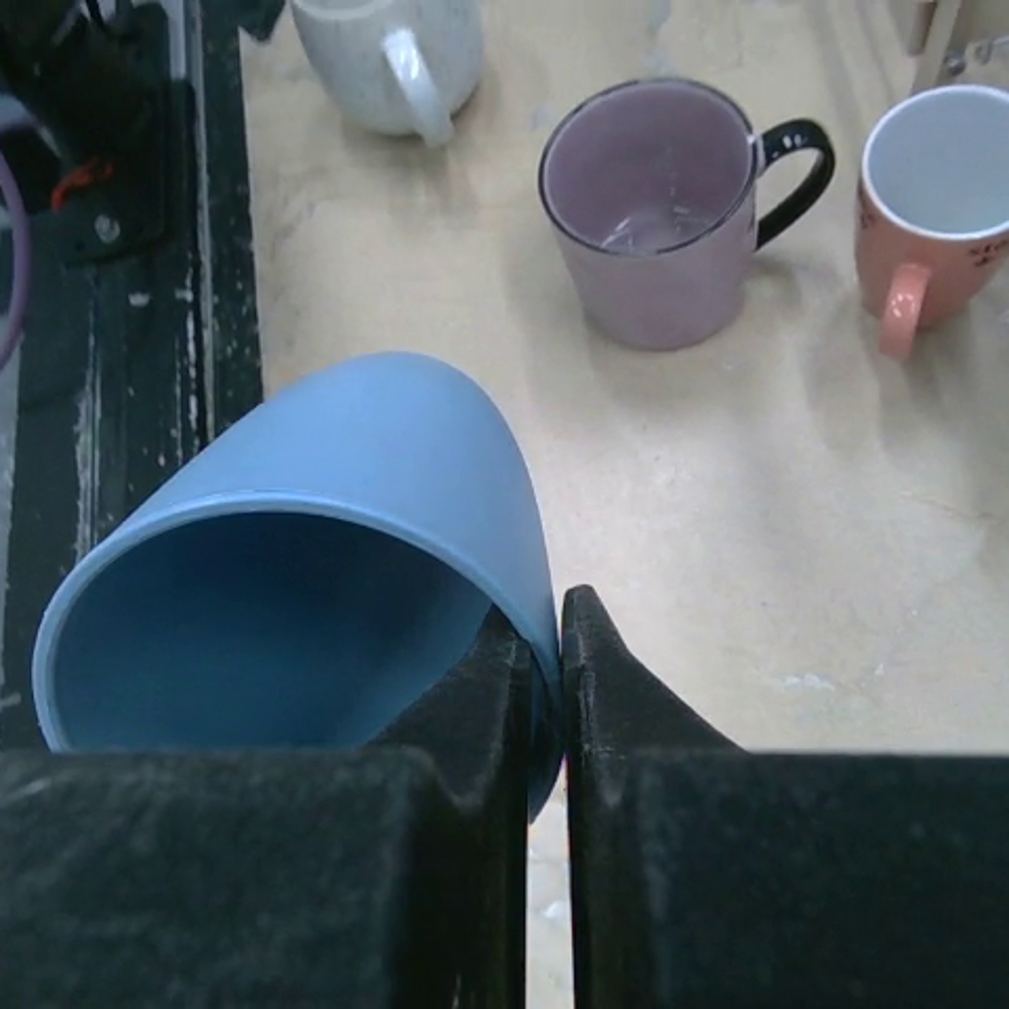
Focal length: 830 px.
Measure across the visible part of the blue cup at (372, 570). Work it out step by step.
Physical span ≈ 6.2 cm
Edge pixels: (109, 535), (551, 595)
Span in the image = √((551 - 109)² + (595 - 535)²) = 446 px
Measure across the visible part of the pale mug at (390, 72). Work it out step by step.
Physical span ≈ 8.7 cm
Edge pixels: (316, 72), (480, 72)
Span in the image = 480 - 316 = 164 px
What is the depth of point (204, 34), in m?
0.550
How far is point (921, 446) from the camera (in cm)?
36.3
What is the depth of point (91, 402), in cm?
45.9
